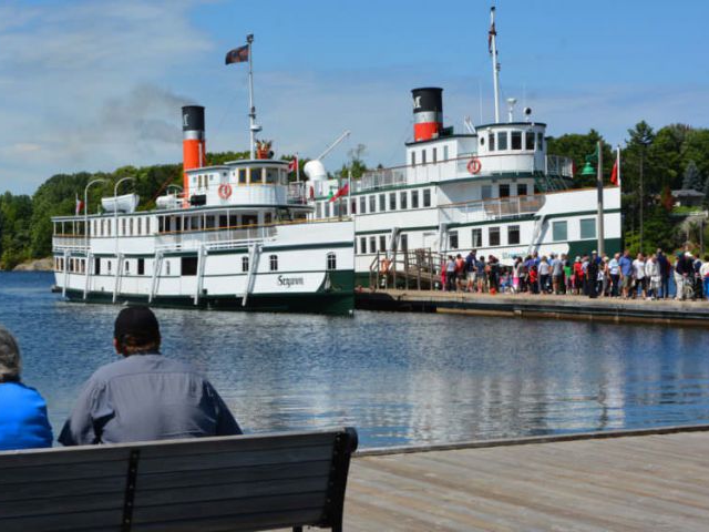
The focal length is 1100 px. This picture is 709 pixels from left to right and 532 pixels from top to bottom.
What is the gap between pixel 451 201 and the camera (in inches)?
2236

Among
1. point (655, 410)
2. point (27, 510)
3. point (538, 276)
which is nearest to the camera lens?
point (27, 510)

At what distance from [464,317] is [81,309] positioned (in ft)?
75.6

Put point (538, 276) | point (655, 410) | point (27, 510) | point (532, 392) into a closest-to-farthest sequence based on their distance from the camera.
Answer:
point (27, 510)
point (655, 410)
point (532, 392)
point (538, 276)

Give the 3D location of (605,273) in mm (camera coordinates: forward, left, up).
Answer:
(43128, -9877, -283)

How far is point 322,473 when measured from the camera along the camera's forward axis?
591cm

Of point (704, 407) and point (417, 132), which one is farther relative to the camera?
point (417, 132)

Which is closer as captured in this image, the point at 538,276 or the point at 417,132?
the point at 538,276

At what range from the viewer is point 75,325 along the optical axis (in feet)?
155

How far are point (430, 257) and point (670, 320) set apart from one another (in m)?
19.0

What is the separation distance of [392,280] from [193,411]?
52.8 meters

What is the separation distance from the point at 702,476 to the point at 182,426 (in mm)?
5009

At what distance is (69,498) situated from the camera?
5.23 metres

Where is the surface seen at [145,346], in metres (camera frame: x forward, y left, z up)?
(5.85, 1.11, -0.43)

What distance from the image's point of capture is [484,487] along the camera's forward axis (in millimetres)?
8578

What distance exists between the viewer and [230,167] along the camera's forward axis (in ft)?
171

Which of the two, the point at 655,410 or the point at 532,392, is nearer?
the point at 655,410

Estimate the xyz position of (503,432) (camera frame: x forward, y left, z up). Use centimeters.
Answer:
(1485, -202, -226)

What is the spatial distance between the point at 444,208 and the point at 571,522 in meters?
49.5

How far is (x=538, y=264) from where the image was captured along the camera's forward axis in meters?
46.9

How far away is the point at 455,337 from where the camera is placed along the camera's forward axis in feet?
120

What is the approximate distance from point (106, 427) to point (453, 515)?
9.39 feet

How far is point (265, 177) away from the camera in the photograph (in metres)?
51.5
